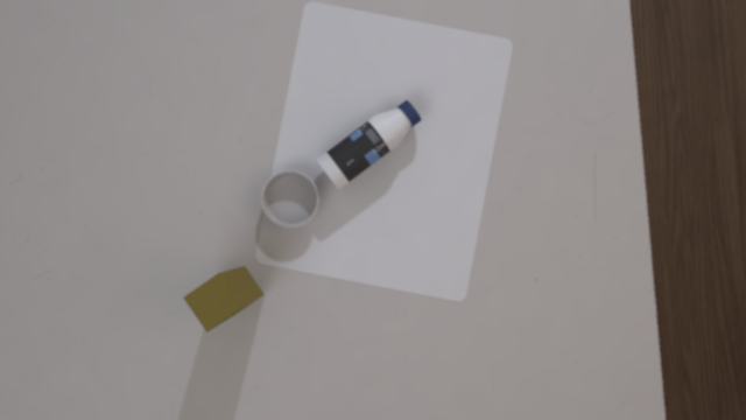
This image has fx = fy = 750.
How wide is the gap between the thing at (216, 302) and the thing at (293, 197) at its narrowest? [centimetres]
6.3
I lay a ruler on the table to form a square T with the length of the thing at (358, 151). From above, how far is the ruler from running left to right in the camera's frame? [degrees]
49
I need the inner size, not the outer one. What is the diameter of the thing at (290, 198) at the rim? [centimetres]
6.3
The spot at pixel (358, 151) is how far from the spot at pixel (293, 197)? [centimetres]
10.2
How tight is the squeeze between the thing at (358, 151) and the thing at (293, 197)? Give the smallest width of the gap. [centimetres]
1.8
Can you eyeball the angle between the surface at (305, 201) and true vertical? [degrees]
90
